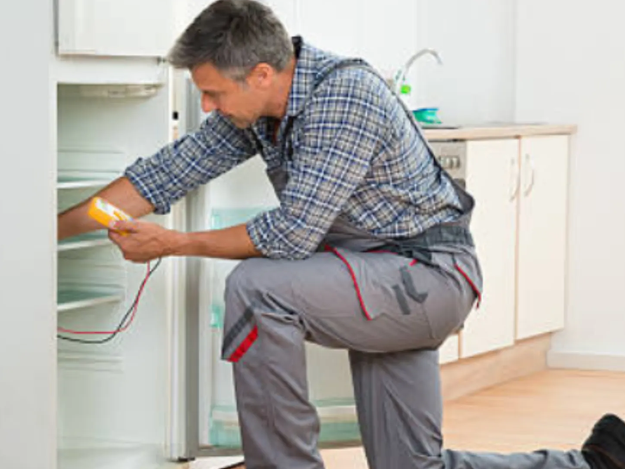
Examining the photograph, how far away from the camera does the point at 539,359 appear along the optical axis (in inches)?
285

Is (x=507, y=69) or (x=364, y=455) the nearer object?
(x=364, y=455)

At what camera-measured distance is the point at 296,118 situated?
155 inches

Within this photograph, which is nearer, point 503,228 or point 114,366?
point 114,366

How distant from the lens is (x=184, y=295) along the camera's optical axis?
174 inches

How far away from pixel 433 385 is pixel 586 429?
1.57 meters

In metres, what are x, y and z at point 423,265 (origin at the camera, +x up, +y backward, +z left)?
(-0.06, -4.03, -0.22)

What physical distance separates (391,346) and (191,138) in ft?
1.97

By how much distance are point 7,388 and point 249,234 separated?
1.89 feet

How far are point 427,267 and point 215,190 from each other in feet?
2.00

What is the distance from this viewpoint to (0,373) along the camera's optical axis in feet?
13.1

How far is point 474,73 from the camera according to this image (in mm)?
7634

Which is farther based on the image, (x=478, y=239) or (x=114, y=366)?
(x=478, y=239)

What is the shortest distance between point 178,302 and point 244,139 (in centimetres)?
44

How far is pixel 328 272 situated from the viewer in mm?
3918

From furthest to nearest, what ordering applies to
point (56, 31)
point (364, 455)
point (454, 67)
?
point (454, 67), point (364, 455), point (56, 31)

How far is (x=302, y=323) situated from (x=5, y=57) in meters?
0.76

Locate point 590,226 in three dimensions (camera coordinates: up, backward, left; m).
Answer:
(0.03, -7.27, -0.99)

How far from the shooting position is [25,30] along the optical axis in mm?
3864

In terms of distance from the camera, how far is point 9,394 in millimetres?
3996

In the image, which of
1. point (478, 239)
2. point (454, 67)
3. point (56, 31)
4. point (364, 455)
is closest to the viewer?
point (56, 31)

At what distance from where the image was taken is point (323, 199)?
12.5 ft

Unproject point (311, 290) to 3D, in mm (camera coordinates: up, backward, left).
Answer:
(-106, -3882, 2)
